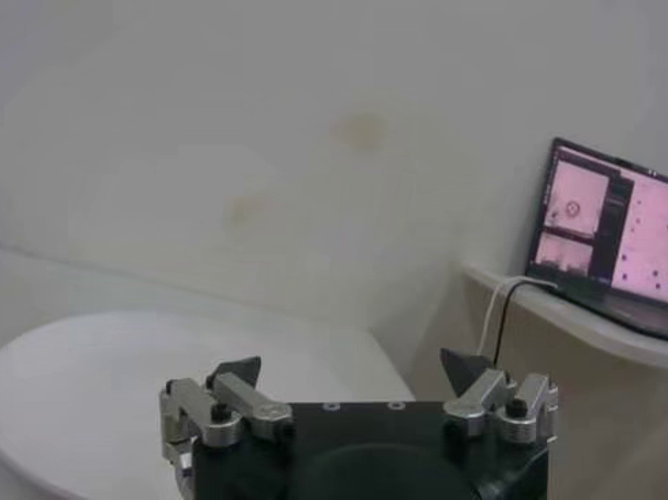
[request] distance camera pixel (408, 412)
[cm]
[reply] 16.2 centimetres
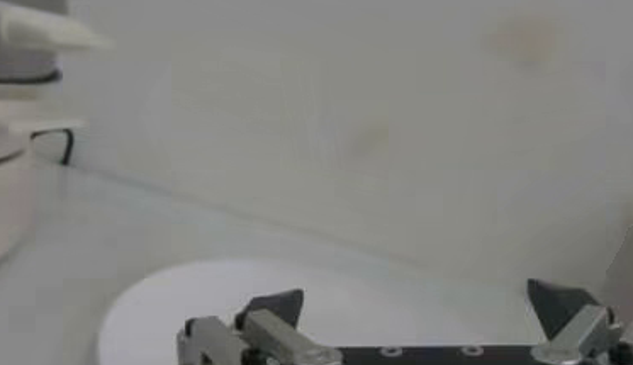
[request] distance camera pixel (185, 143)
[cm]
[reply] 73.2 centimetres
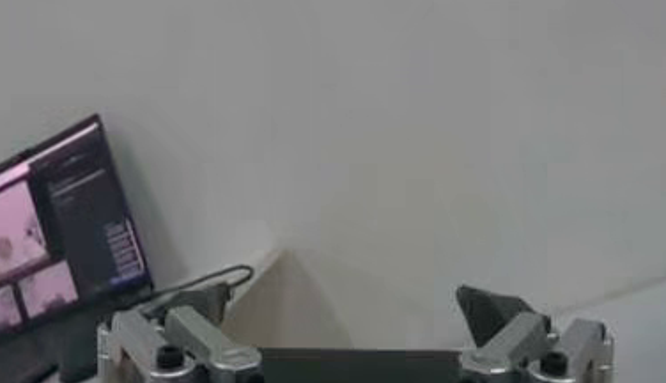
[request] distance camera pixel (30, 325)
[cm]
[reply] 86.2 centimetres
